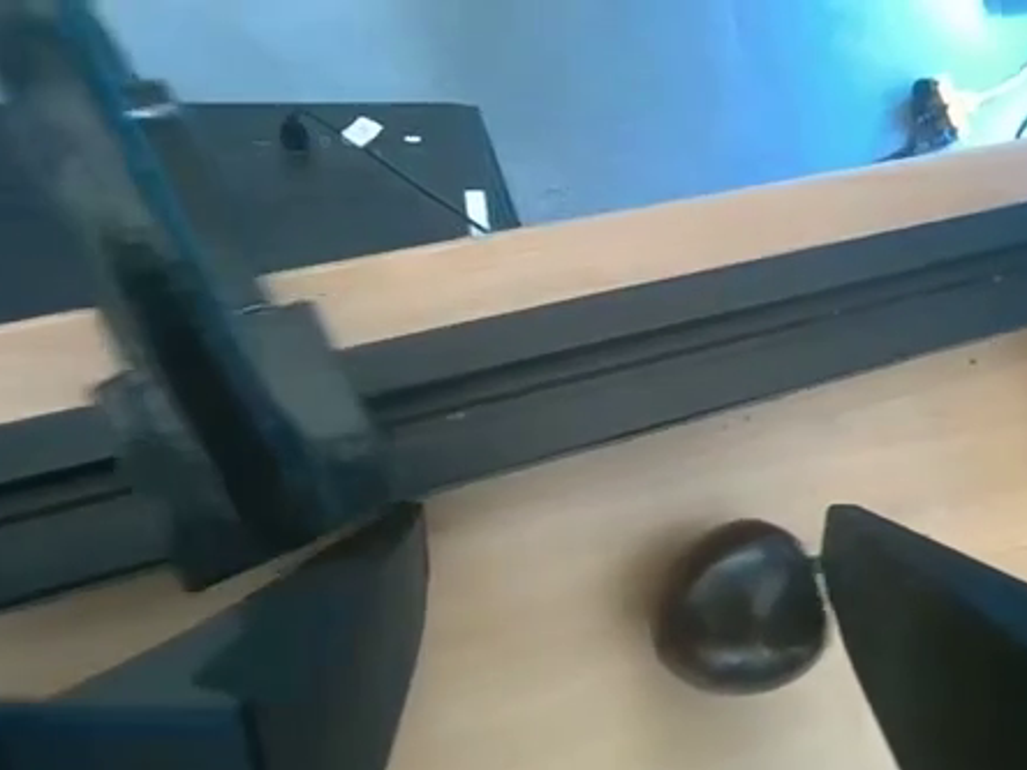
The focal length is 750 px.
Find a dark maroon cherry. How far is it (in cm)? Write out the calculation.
Pixel: (743, 613)
Edges: (741, 521), (741, 692)
Span in the image = 692 − 521 = 171 px
Actual span ≈ 2.4 cm
Depth = focal length × actual span ÷ span in the image = 750 × 2.4 ÷ 171 = 10.5 cm
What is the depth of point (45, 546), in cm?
8.9
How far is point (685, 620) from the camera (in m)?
0.105
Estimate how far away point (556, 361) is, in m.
0.106
